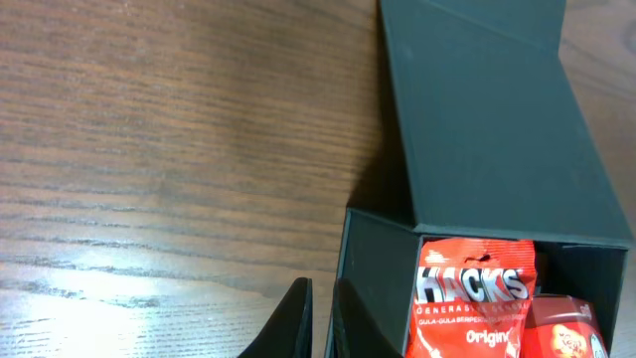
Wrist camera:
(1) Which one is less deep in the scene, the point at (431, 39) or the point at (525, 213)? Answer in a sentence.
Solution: The point at (525, 213) is closer.
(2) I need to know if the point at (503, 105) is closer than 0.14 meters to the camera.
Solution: nope
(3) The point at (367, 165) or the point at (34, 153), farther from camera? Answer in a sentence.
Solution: The point at (367, 165) is further.
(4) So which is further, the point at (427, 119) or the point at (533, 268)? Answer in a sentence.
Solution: The point at (533, 268) is further.
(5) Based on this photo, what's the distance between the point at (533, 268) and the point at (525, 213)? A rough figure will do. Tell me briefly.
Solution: Looks like 0.06 meters.
